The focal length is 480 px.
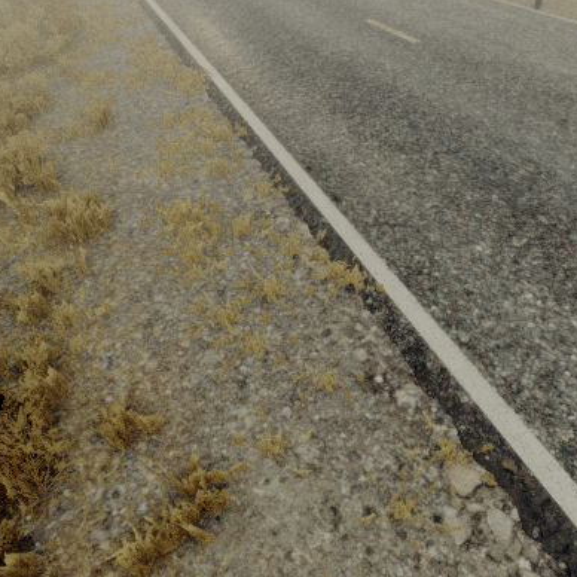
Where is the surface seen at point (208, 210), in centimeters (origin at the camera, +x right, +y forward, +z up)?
(-89, 520, 88)

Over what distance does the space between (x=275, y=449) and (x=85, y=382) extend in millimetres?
1576

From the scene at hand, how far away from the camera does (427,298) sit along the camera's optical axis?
391cm

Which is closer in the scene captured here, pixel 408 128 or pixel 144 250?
pixel 144 250

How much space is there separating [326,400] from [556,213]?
9.62 ft

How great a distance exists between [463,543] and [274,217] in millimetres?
3324

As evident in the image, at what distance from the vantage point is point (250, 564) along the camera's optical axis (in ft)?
8.95

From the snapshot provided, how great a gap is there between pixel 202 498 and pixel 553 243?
356 cm

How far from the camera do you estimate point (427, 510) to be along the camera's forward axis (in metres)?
2.91

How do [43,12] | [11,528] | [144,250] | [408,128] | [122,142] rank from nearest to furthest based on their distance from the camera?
[11,528], [144,250], [408,128], [122,142], [43,12]

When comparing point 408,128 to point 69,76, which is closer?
point 408,128

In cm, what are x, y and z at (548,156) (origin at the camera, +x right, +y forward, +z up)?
(286, 526, 147)

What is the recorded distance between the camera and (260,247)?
4706mm

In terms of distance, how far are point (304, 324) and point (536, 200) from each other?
2.69 m

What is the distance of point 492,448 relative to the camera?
307 centimetres

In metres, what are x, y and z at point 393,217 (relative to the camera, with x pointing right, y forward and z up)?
(1.03, 4.68, 0.71)

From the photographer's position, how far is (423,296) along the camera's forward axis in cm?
392

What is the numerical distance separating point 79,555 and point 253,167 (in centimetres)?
435

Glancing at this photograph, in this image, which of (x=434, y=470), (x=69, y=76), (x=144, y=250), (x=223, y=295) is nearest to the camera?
(x=434, y=470)

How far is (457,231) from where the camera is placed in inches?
175

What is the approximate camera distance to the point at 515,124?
585 cm

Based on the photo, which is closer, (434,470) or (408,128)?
(434,470)

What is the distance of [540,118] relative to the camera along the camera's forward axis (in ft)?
19.5
